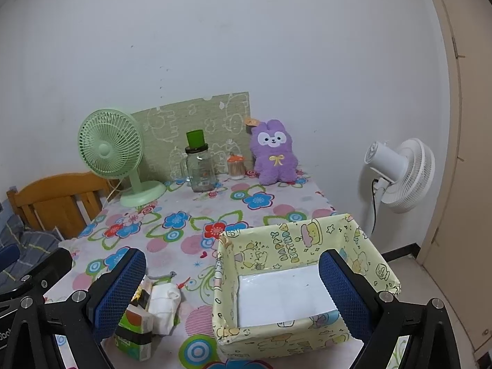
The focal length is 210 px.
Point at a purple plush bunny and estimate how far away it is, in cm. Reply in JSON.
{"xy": [276, 163], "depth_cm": 62.2}
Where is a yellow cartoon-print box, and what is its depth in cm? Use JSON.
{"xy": [267, 249], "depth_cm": 29.6}
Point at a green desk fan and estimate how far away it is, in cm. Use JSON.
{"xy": [109, 136], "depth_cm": 50.0}
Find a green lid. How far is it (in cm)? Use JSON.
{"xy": [195, 138], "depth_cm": 60.8}
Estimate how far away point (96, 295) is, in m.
0.065
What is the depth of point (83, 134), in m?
0.496
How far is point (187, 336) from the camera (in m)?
0.241
